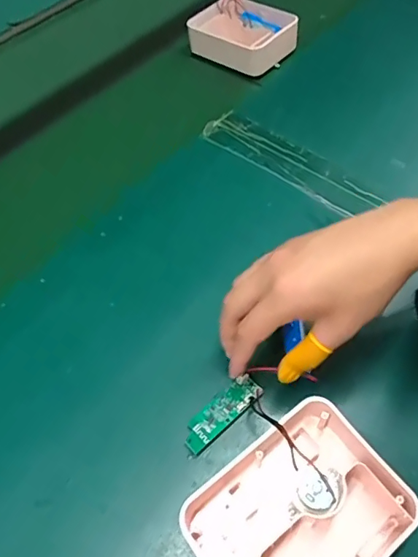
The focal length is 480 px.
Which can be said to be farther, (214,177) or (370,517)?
(214,177)

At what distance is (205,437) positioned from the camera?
36.3cm

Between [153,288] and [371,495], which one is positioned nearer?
[371,495]

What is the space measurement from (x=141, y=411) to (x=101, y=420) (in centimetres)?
4.0

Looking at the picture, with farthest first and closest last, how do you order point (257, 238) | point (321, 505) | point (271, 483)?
1. point (257, 238)
2. point (271, 483)
3. point (321, 505)

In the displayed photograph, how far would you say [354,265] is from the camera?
0.30 m

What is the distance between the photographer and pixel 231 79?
0.62 meters

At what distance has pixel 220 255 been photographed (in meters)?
0.48

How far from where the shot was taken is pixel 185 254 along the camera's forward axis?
1.615 feet

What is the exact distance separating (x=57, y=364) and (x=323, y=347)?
29.8 cm

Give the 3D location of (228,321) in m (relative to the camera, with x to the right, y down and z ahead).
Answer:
(0.015, 0.032, 0.358)

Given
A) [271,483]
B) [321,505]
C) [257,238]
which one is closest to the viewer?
[321,505]

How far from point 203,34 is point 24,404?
0.50 m

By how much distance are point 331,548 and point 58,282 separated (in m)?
0.35

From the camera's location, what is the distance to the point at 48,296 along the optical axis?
50.6 cm

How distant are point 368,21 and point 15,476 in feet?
2.36

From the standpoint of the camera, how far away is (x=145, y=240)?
49.7 cm

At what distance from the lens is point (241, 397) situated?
380 mm

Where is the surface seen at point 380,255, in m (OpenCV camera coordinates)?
(0.107, -0.015, 0.297)

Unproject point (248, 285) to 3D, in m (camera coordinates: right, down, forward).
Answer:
(0.029, 0.005, 0.347)

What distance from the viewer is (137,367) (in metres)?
0.51

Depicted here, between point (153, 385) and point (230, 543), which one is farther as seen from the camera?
point (153, 385)

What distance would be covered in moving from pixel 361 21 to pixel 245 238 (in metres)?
0.43
